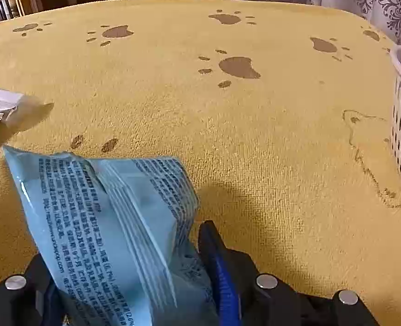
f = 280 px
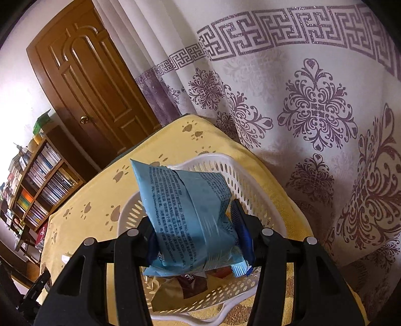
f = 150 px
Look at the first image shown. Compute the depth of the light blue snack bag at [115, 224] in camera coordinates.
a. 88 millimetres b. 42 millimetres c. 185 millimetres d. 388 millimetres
a. 88 millimetres
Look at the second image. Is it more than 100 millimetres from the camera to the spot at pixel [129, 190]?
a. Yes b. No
a. Yes
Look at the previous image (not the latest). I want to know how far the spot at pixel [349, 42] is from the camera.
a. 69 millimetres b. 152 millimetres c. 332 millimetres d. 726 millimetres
c. 332 millimetres
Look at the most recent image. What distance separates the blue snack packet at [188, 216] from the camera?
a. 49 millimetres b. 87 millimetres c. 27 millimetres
b. 87 millimetres
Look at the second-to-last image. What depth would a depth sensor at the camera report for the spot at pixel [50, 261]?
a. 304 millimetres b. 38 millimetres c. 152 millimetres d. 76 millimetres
d. 76 millimetres
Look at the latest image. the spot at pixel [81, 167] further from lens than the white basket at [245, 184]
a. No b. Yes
b. Yes
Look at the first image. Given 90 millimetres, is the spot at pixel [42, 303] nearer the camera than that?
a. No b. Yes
b. Yes
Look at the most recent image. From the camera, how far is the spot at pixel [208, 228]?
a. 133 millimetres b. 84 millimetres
b. 84 millimetres
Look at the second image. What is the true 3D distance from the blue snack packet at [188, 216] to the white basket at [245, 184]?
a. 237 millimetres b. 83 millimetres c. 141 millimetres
b. 83 millimetres
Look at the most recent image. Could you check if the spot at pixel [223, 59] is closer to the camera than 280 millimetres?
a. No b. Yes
b. Yes
